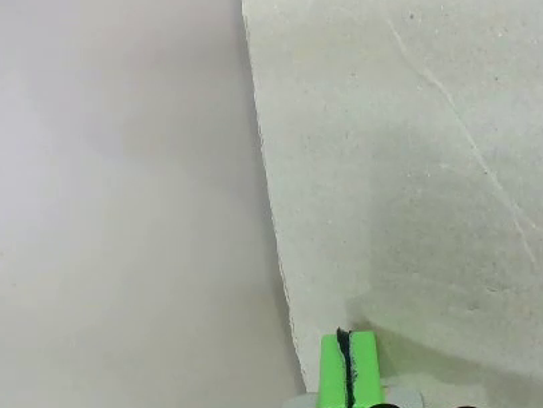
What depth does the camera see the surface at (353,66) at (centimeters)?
15.0 centimetres from the camera.
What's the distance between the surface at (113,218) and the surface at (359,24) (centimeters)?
13.9 centimetres
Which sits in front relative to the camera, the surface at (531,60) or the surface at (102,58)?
It looks like the surface at (531,60) is nearer.
